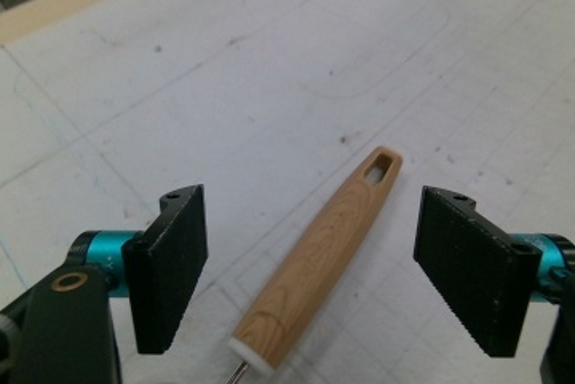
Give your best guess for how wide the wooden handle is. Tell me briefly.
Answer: The width across the wooden handle works out to 0.9 in.
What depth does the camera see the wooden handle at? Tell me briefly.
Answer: The camera sees the wooden handle at a depth of 5.6 in.
